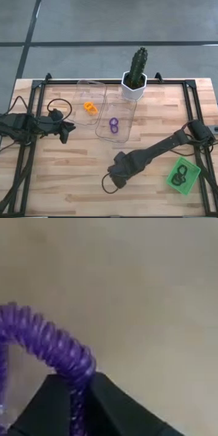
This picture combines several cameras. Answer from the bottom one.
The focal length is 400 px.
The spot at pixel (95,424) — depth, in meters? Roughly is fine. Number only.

0.09

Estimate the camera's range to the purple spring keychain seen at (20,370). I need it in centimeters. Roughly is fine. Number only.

12

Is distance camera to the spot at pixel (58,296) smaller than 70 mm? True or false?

false

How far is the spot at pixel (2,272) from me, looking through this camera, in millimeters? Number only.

109

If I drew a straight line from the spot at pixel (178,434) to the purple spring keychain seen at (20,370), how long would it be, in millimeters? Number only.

56

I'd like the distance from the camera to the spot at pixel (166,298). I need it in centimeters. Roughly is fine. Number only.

12

